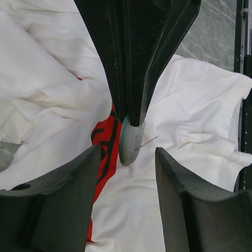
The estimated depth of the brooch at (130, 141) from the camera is 126 mm.
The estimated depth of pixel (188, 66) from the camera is 352 mm.
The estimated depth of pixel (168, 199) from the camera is 92 mm.
